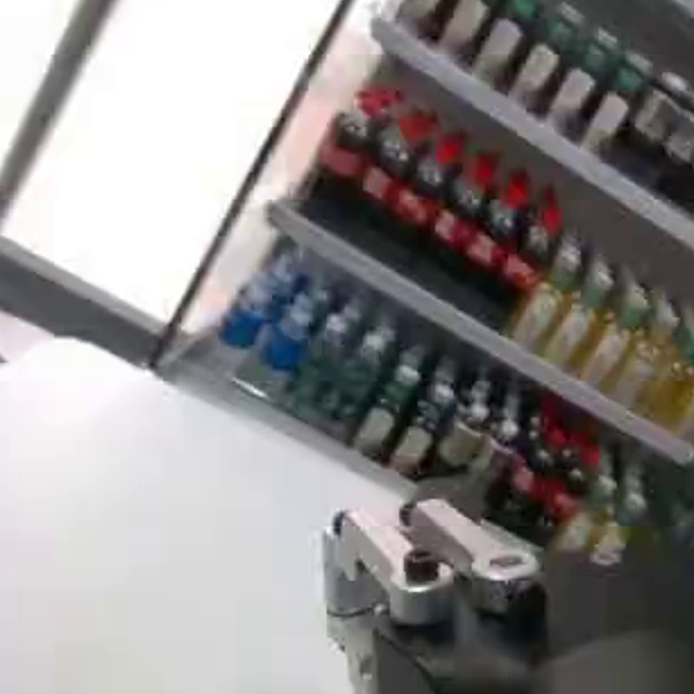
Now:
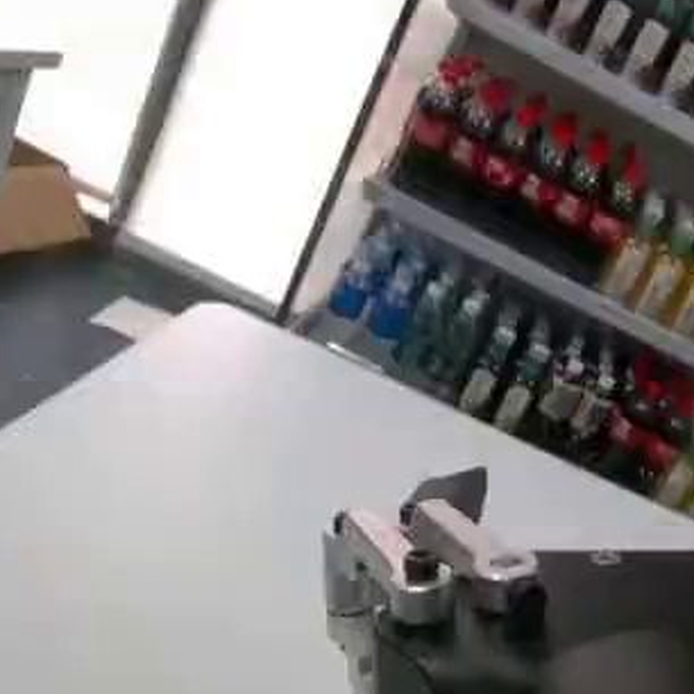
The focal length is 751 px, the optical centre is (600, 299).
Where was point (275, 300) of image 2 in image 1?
[161, 317]
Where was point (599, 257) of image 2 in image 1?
[511, 301]
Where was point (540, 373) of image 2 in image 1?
[442, 415]
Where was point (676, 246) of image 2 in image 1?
[589, 294]
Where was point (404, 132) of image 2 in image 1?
[316, 158]
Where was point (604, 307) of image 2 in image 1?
[512, 352]
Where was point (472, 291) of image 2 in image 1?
[376, 327]
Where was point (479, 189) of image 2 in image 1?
[391, 223]
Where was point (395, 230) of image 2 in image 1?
[298, 258]
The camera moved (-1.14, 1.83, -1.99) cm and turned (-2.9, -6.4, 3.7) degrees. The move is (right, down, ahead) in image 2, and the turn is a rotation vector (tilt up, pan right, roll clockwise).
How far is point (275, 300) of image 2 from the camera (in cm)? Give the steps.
In image 1: (161, 317)
Lens distortion: small
With the camera's turn undone = (161, 317) rotated by (2.9, 6.4, -3.7) degrees = (268, 303)
Disparity in x = 268 - 275 = -7 px, too small to triangulate
Estimated depth ≈ 204.8 cm
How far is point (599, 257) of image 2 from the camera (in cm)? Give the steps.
In image 1: (511, 301)
Lens distortion: small
With the camera's turn undone = (511, 301) rotated by (2.9, 6.4, -3.7) degrees = (594, 266)
Disparity in y = 266 - 257 = 9 px, too small to triangulate
Estimated depth ≈ 140.6 cm
